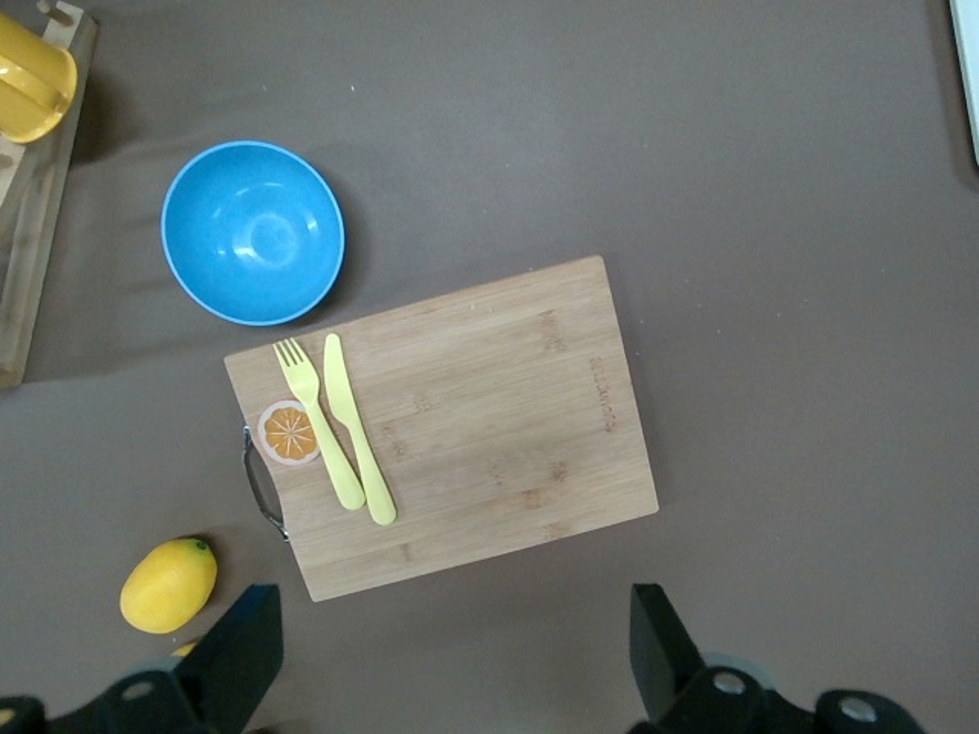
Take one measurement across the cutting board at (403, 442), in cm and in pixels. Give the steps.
True size ≈ 32.1 cm
Edge pixels: (272, 477), (630, 383)
Size in the image = √((630 − 272)² + (477 − 383)²) = 370 px
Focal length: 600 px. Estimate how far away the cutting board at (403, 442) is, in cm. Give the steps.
Distance from the camera = focal length × true size ÷ size in the image = 600 × 32.1 ÷ 370 = 52.1 cm
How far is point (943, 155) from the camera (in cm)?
50.1
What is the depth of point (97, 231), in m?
0.485
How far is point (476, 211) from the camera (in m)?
0.494
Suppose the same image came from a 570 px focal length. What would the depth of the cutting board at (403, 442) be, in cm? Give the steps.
Distance from the camera = focal length × true size ÷ size in the image = 570 × 32.1 ÷ 370 = 49.5 cm
